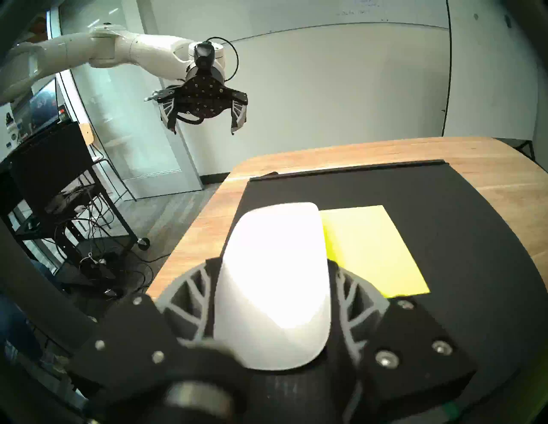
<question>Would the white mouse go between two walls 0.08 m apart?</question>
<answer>yes</answer>
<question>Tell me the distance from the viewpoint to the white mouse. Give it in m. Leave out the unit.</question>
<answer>0.093</answer>
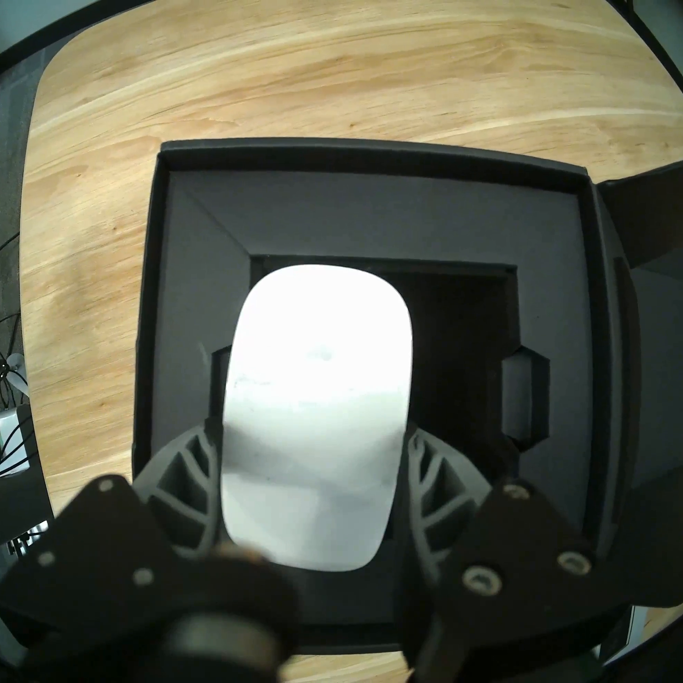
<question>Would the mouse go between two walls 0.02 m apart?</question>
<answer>no</answer>
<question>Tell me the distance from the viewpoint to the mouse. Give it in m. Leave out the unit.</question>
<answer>0.099</answer>
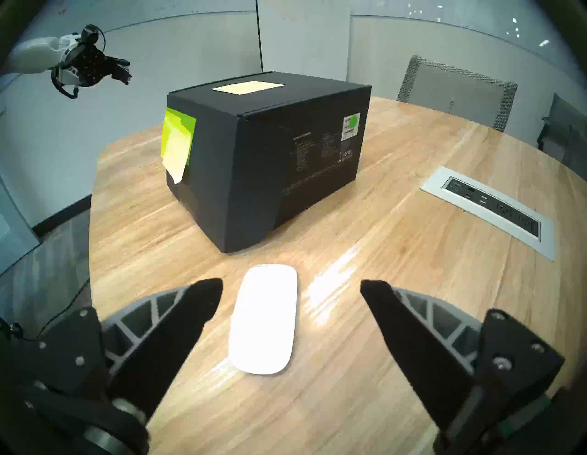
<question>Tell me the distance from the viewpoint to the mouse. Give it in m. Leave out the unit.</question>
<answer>0.196</answer>
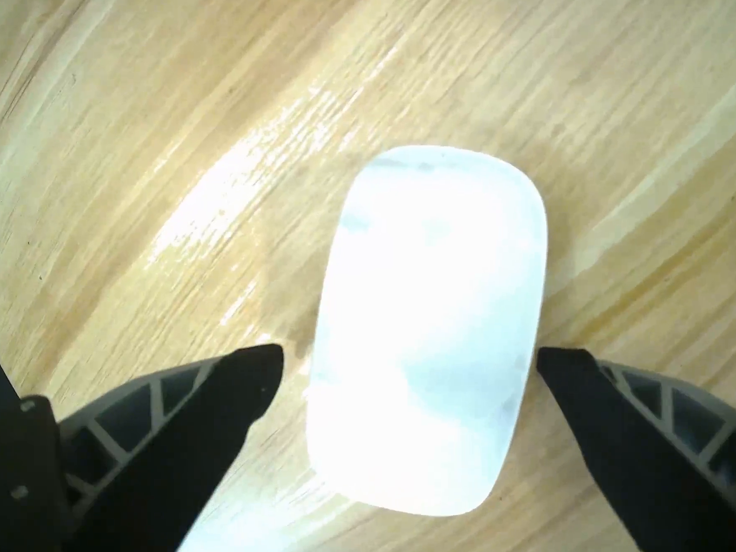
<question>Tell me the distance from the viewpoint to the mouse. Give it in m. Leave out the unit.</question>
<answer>0.106</answer>
